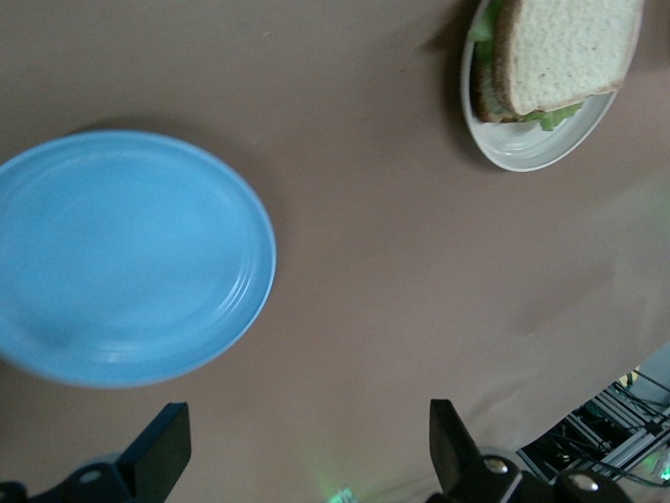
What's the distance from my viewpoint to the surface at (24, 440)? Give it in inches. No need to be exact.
13 in.

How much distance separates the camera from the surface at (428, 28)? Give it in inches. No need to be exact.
12 in.

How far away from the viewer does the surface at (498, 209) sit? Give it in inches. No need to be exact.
17 in.

